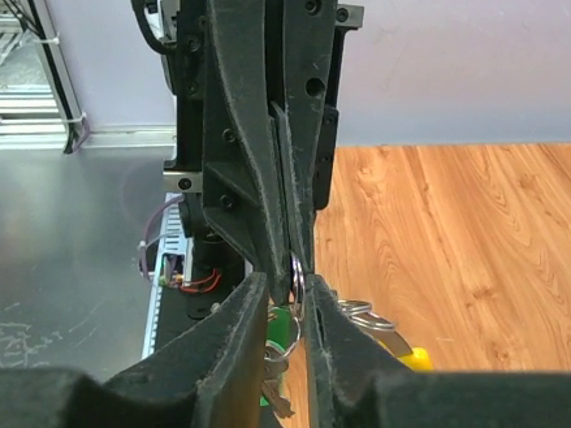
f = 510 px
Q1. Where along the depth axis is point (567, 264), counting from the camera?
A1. About 69.4 cm.

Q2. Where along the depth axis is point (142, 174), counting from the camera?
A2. About 82.4 cm.

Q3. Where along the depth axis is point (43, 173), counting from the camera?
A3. About 81.8 cm.

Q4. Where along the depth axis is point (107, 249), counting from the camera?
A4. About 70.8 cm.

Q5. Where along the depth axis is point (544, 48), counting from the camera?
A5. About 83.2 cm.

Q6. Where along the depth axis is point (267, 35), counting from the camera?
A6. About 19.6 cm.

